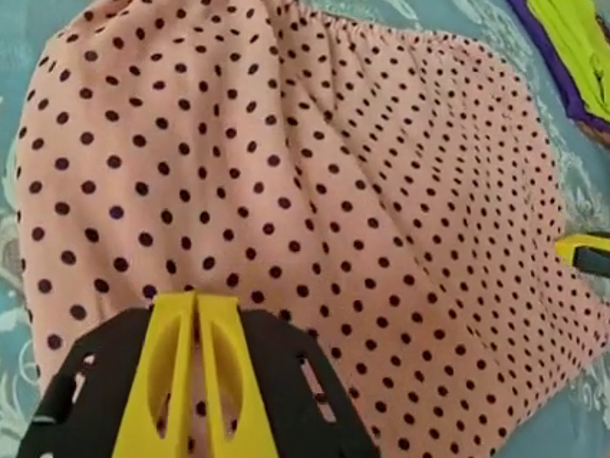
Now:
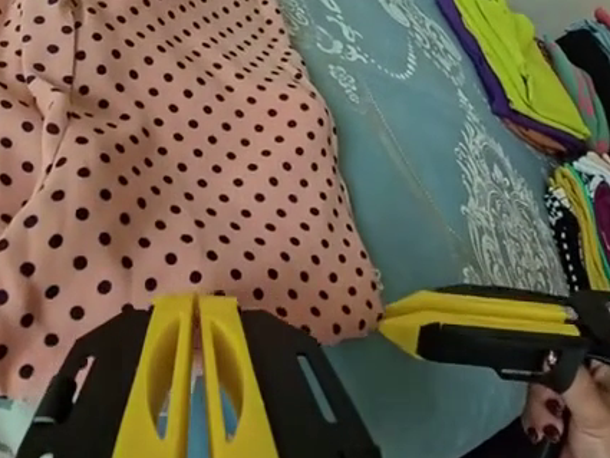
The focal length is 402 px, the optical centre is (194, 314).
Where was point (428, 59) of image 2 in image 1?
[503, 60]
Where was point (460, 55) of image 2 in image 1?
[530, 49]
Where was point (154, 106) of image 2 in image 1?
[246, 244]
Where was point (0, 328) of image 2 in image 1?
out of view
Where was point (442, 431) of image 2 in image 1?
out of view
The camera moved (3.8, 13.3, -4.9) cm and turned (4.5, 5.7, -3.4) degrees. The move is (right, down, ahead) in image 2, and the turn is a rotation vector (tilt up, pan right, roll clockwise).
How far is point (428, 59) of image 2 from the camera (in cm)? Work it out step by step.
In image 1: (503, 60)
Lens distortion: too large to triangulate
Depth ≈ 56.1 cm
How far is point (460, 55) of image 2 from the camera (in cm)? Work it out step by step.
In image 1: (530, 49)
Lens distortion: too large to triangulate
Depth ≈ 66.0 cm
